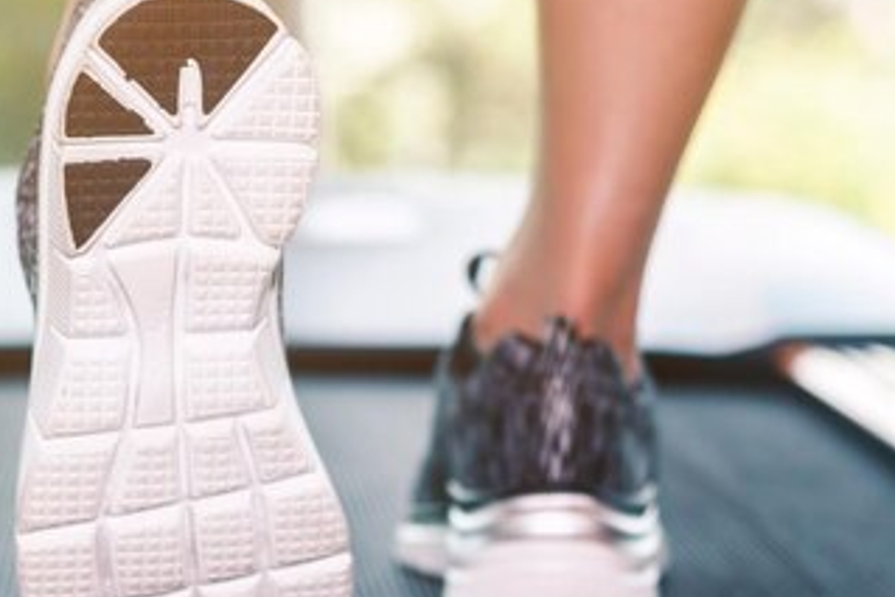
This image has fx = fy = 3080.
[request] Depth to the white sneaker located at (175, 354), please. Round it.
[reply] 97 centimeters
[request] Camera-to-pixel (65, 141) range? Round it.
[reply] 94 centimeters
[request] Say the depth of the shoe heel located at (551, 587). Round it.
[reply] 109 centimeters
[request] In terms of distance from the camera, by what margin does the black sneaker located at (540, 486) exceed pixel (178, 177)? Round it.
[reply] 16 centimeters
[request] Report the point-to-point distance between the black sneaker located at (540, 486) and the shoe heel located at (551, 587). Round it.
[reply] 4 centimeters
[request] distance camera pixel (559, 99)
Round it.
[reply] 113 centimeters
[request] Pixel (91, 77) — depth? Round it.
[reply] 94 centimeters
